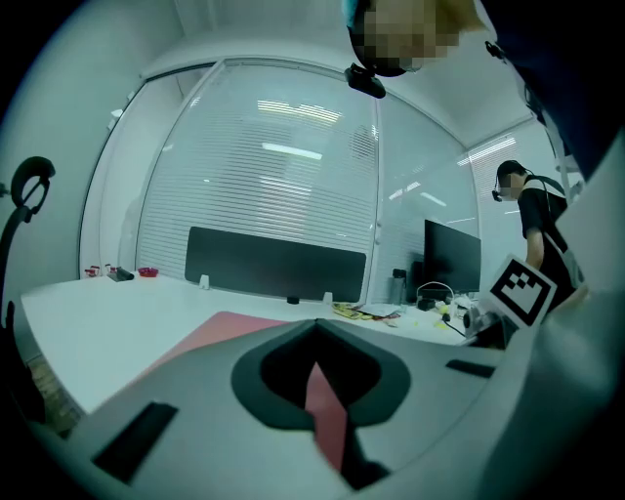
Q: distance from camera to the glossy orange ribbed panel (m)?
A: I don't see any glossy orange ribbed panel in this image.
